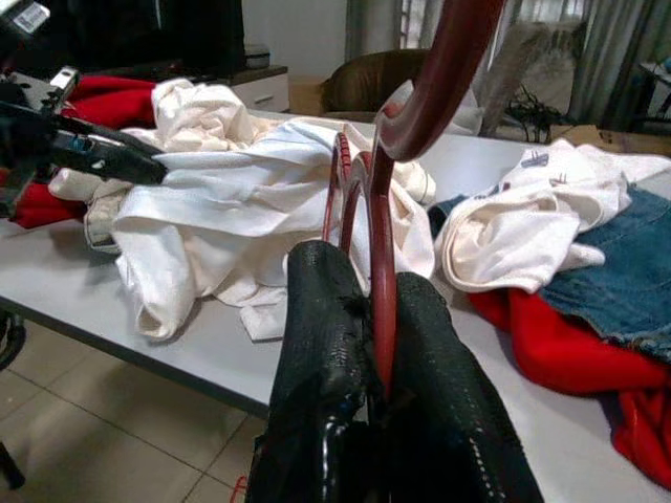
1. If I'm looking through this camera, how far away is the point at (213, 392)? Round it.
28 cm
2. If I'm looking through this camera, how far away is the point at (163, 253)? Round it.
31 cm
3. If I'm looking through this camera, how far away is the point at (520, 358)? Round it.
29 cm
4. If I'm looking through this camera, how far away is the point at (144, 468)? Round it.
96 cm
5. If I'm looking through this camera, how far away is the point at (492, 125)? Round it.
141 cm
6. If I'm looking through this camera, how far away is the point at (158, 333)? Round it.
30 cm
7. Tell me the distance from the camera to the point at (459, 227). Round it.
36 cm
